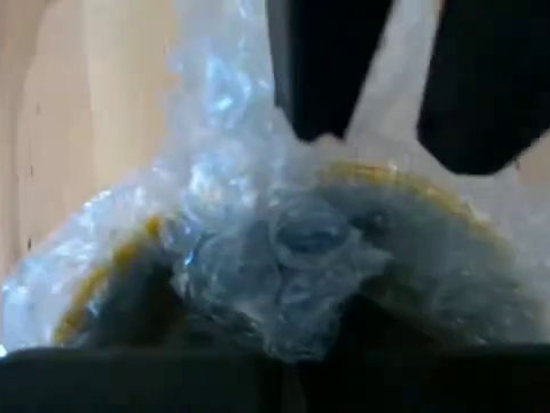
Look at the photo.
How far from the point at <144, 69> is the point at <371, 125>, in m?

0.092 metres

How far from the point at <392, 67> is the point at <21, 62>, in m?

0.142 metres

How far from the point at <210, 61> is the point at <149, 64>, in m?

0.023 metres

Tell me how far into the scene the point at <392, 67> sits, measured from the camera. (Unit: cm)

15.2 centimetres

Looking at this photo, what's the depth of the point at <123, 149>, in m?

0.139 metres

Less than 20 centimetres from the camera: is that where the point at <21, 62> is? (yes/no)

yes

